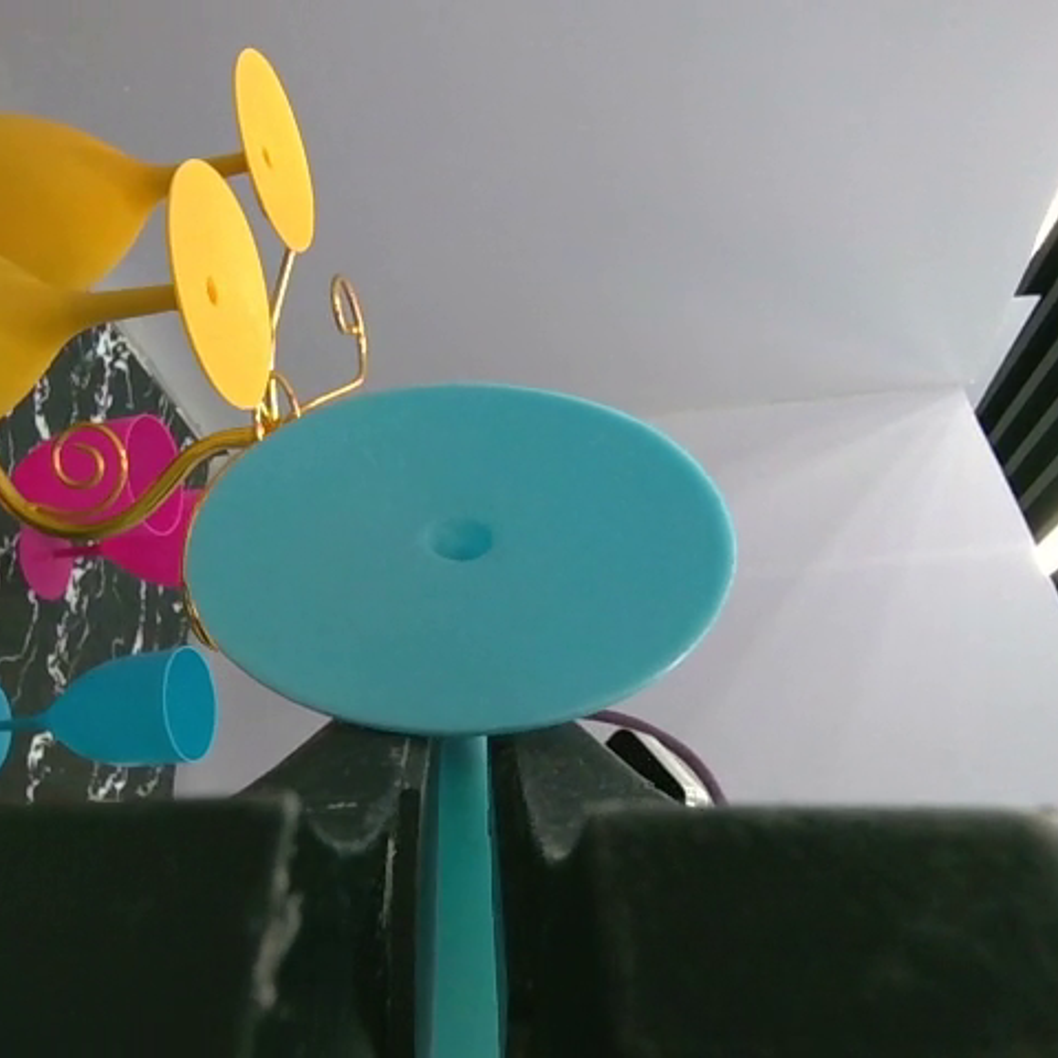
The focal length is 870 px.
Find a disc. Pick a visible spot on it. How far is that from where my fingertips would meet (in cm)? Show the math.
Where the fingertips would meet: pixel (464, 644), depth ≈ 14.9 cm
Disc: pixel (444, 560), depth ≈ 11.3 cm
Ahead = object depth − fingertip depth = 11.3 − 14.9 = -3.6 cm
Right of the fingertips ≈ -0.2 cm
Down from the fingertips ≈ -1.5 cm
Straight-line distance = √(ahead² + right² + down²) = √((-3.6)² + (-0.2)² + (-1.5)²) = 3.9 cm
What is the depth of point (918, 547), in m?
0.952
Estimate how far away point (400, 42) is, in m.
0.681
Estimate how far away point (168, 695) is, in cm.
62.3
